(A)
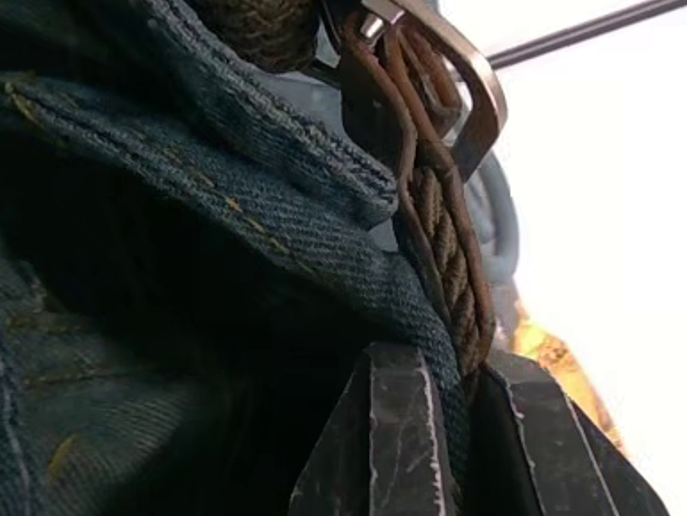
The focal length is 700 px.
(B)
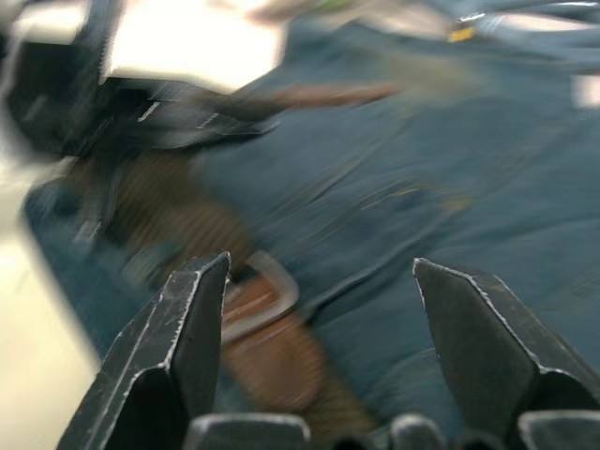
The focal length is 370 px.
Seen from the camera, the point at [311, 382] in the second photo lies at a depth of 13.6 cm.
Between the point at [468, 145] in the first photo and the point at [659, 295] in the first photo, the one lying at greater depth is the point at [659, 295] in the first photo.
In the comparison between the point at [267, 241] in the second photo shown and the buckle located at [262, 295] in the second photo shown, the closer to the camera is the buckle located at [262, 295] in the second photo shown.
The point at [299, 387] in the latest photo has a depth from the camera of 13.5 cm.
